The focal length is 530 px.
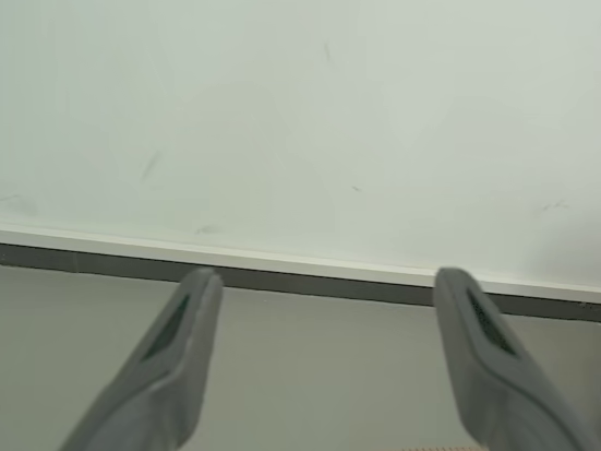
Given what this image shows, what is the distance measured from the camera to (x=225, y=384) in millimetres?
683

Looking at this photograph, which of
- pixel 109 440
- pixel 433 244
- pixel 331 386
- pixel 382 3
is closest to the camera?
pixel 109 440

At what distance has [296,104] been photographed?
2.247 ft

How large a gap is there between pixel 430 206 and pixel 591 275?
1.061ft

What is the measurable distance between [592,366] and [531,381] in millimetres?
879

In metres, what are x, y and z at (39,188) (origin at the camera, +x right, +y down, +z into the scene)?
(-0.358, -0.051, 0.740)

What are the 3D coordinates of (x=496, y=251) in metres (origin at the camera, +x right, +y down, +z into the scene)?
(0.309, 0.041, 0.828)

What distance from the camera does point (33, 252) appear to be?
0.79 m

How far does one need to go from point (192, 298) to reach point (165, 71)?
0.61 metres

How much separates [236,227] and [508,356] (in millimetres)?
714

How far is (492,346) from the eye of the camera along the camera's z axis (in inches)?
3.33

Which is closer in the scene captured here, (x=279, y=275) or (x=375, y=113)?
(x=375, y=113)

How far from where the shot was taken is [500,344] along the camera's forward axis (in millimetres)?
88

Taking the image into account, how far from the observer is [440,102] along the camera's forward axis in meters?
0.69

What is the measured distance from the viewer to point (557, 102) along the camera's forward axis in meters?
0.69

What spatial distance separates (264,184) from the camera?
2.451 ft

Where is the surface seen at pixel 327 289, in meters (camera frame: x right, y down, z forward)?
(0.044, 0.103, 0.851)

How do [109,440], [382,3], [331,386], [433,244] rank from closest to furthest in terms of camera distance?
[109,440], [382,3], [331,386], [433,244]

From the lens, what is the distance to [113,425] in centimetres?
7.1

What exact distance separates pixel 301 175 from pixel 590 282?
1.727 feet

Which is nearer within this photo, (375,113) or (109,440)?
(109,440)

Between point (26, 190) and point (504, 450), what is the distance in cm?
78.4
